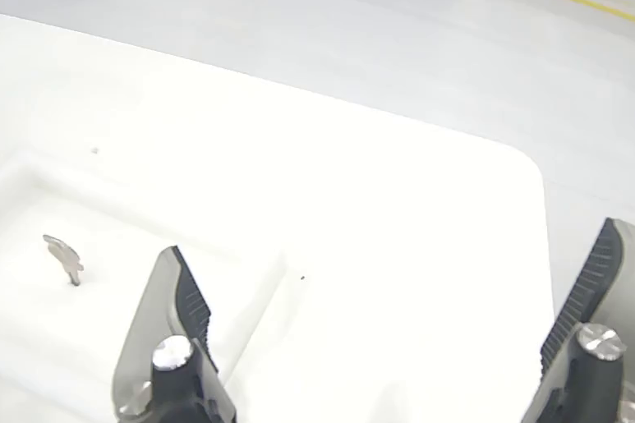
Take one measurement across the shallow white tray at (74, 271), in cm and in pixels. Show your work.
True size: about 16.9 cm
Opposite edges: (19, 384), (116, 188)
Size in pixels = sqrt((116 - 19)^2 + (384 - 188)^2) = 219 px
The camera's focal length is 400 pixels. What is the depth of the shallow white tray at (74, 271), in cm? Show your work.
Distance = focal length * true size / size in pixels = 400 * 16.9 / 219 = 30.9 cm
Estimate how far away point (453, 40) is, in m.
1.959
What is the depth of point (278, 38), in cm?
170.3
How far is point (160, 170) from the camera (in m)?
0.394
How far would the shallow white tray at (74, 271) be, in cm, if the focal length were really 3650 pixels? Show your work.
Distance = focal length * true size / size in pixels = 3650 * 16.9 / 219 = 281.7 cm
